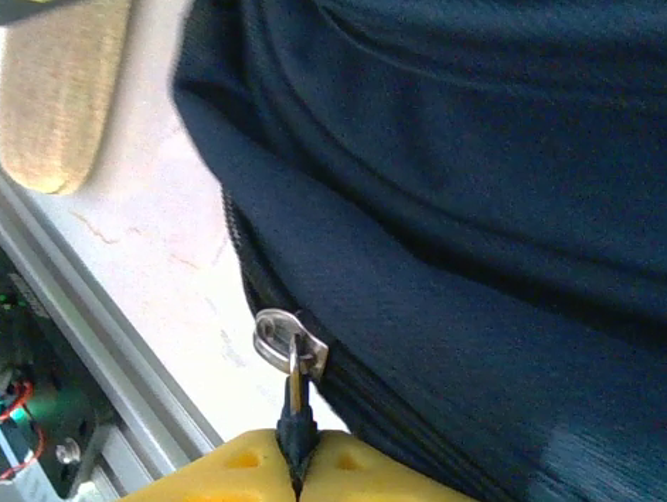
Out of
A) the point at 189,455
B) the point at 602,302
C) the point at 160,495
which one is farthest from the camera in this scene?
the point at 189,455

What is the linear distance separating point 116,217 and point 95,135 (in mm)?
41

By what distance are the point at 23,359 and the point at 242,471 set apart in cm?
28.3

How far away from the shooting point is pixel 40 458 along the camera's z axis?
0.304 metres

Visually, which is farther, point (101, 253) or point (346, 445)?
point (101, 253)

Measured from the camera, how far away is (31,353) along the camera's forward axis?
0.303m

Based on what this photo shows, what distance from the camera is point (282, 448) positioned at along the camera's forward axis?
0.083 meters

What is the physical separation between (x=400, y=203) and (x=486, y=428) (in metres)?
0.049

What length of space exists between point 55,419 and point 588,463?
294 millimetres

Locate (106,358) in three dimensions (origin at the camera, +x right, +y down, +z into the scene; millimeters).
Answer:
(-118, 56, 279)

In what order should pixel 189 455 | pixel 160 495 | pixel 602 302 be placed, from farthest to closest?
1. pixel 189 455
2. pixel 602 302
3. pixel 160 495

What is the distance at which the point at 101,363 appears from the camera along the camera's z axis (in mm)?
278

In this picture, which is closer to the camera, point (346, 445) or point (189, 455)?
point (346, 445)

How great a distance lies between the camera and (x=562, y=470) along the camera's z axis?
0.250 feet

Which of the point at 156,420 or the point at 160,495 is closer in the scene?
the point at 160,495

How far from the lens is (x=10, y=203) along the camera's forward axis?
337 mm

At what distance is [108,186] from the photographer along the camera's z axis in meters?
0.274

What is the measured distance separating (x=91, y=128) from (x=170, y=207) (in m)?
0.058

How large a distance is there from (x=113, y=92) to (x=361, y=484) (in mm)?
251

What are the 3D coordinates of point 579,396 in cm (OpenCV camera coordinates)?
(3.3, 2.0, 7.7)

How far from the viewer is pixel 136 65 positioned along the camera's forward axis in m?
0.258

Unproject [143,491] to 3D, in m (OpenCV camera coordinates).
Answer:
(-0.025, 0.031, 0.069)

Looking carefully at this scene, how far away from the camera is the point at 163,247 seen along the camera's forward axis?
0.819 ft
